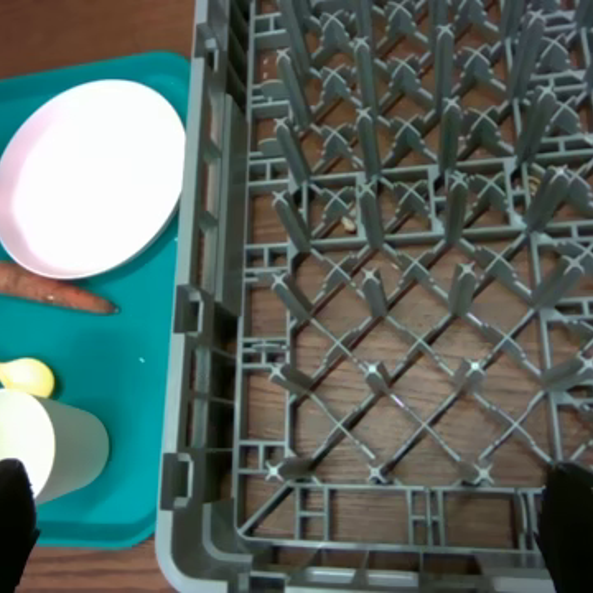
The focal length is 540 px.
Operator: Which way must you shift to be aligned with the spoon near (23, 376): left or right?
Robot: My answer: left.
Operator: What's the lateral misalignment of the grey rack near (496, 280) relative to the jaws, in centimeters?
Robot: About 14.3 cm to the right, I think.
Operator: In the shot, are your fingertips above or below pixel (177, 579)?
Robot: The fingertips appear above pixel (177, 579) in the shot.
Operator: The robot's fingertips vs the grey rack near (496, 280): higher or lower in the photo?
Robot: The robot's fingertips are lower in the photo.
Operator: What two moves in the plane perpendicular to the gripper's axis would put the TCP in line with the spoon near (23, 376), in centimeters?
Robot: Go 20.9 cm to the left and 16.3 cm down.
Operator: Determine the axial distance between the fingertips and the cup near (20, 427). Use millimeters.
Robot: Around 196 mm forward.
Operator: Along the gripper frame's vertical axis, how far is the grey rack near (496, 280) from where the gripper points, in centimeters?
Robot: It's 7.2 cm down.
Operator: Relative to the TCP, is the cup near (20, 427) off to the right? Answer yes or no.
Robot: no
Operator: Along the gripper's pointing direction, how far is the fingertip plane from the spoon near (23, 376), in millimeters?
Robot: About 283 mm along the axis.
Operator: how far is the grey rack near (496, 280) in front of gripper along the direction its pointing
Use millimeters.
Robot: 264 mm or so.
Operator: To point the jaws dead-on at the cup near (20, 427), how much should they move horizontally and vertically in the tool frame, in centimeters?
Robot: In the gripper's own frame, pointing the fingers straight at the cup near (20, 427) calls for a shift of 16.8 cm to the left and 14.4 cm down.
